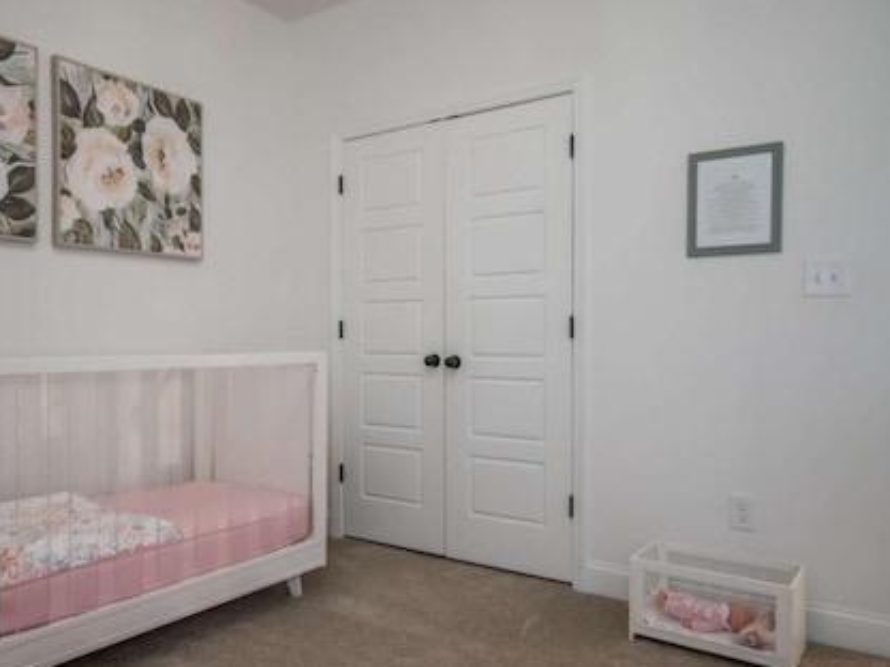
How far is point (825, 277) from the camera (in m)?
2.217
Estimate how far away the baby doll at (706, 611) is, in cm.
214.1
